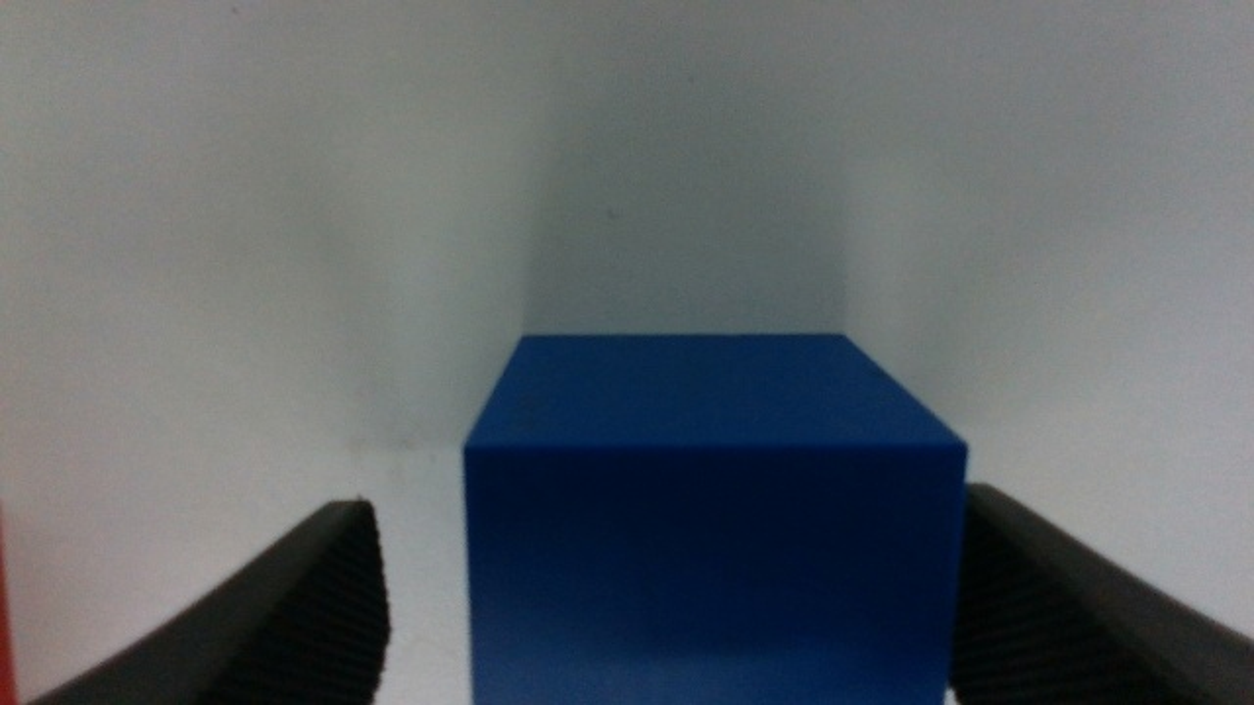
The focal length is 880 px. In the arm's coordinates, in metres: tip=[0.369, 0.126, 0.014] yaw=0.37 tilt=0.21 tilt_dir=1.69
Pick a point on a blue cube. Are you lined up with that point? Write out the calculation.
Blue cube: at (714, 512)
Going straight down, the gripper lands at: (668, 595)
Error right in the picture ≈ 0.003 m
Error up in the picture ≈ 0.017 m
Picture right, in the arm's axes = (cos(yaw), sin(yaw)) = (cos(0.37), sin(0.37)) = (0.932, 0.362)
Picture up, in the arm's axes = (-sin(yaw), cos(yaw)) = (-0.362, 0.932)
Move = error right × picture right + error up × picture up = 0.003 × (0.932, 0.362) + 0.017 × (-0.362, 0.932) = (-0.003, 0.017) m
Goal = tip + move = (0.369, 0.126) + (-0.003, 0.017) = (0.366, 0.143) m
Length of the move = √((-0.003)² + 0.017²) = 0.017 m
Lined up (within 0.02 m)? 0.017 < 0.02, so yes
